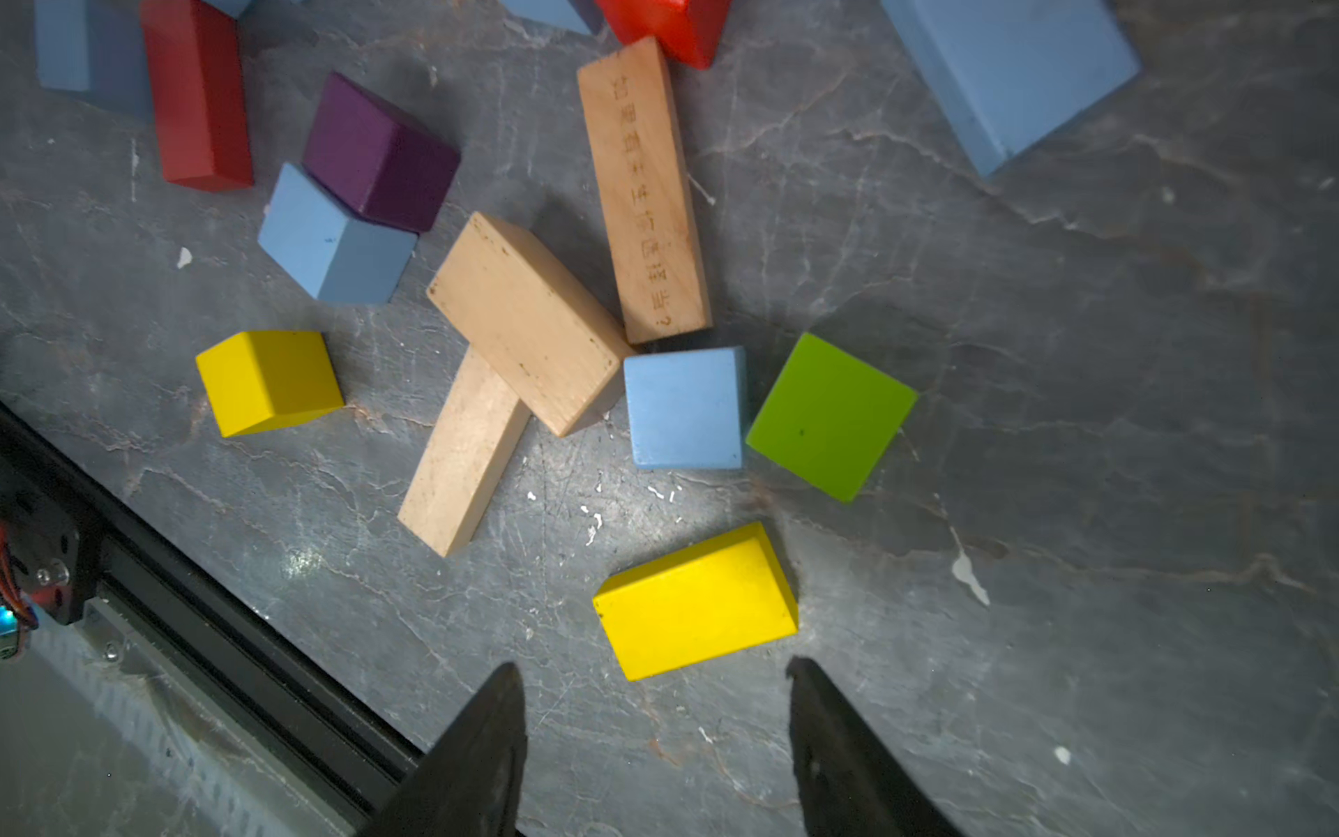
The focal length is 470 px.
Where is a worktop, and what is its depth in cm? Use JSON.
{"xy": [1088, 434], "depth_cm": 12.3}
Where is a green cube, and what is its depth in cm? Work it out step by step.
Position in the image: (829, 417)
Opposite edges: (773, 387), (886, 450)
Size in pixels = √((886 - 773)² + (450 - 387)²) = 129 px
Actual size ≈ 3.0 cm
Depth = focal length · actual size / size in pixels = 470 · 3.0 / 129 = 10.9 cm
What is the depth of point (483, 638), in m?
0.192
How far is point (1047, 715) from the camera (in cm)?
13.6
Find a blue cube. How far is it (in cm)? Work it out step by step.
Position in the image: (684, 407)
Opposite edges: (685, 351), (685, 469)
Size in pixels = 469 - 351 = 118 px
Actual size ≈ 2.9 cm
Depth = focal length · actual size / size in pixels = 470 · 2.9 / 118 = 11.6 cm
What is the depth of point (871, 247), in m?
0.132
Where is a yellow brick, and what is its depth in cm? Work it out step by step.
Position in the image: (694, 602)
Opposite edges: (609, 639), (786, 573)
Size in pixels = √((786 - 609)² + (639 - 573)²) = 189 px
Actual size ≈ 6.2 cm
Depth = focal length · actual size / size in pixels = 470 · 6.2 / 189 = 15.4 cm
